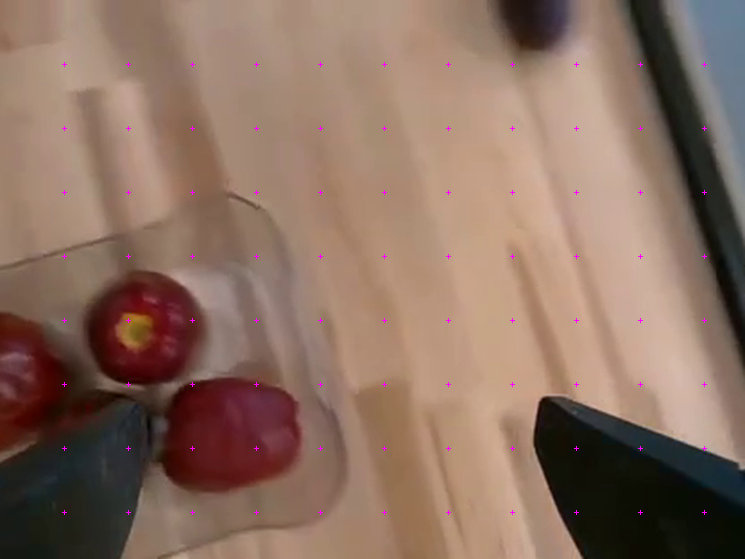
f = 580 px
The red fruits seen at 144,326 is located 22 cm from the end effector's fingertips.
